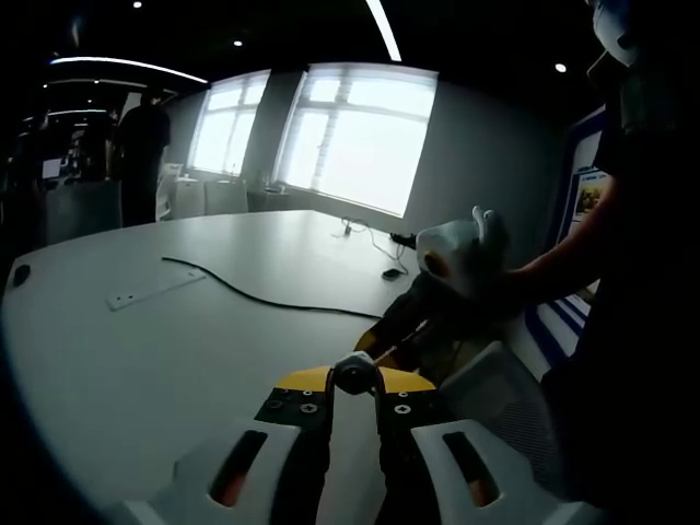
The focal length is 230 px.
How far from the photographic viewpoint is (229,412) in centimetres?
23.2

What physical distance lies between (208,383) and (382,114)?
2728 mm

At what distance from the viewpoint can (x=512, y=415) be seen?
19.7 centimetres

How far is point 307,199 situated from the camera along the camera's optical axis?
2.671 metres

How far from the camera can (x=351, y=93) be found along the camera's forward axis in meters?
2.243

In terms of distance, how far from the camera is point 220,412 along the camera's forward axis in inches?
8.89

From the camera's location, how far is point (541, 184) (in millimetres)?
1646

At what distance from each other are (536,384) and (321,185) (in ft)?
8.979

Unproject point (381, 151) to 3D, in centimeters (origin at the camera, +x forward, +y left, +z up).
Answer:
(228.5, -29.3, 122.8)

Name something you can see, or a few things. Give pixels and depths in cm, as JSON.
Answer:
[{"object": "gland", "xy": [356, 373], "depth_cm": 10.8}]

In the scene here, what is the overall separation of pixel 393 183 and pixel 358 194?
1.351 ft

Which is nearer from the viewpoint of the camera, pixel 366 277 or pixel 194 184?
pixel 366 277

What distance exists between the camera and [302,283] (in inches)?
26.39

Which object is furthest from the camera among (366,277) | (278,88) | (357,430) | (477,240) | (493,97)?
(278,88)

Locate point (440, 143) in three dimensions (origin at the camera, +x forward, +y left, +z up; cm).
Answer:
(198.6, -86.6, 121.7)

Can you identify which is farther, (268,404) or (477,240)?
(477,240)

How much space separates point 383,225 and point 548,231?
1.718 metres

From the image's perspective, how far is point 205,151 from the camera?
10.643ft
